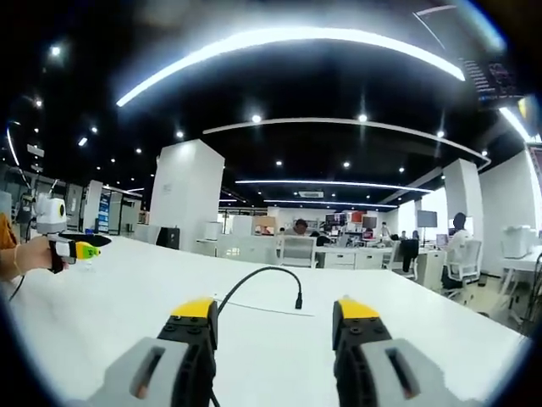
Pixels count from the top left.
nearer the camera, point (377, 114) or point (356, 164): point (377, 114)
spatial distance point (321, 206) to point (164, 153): 4.43 m
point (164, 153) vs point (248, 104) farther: point (164, 153)
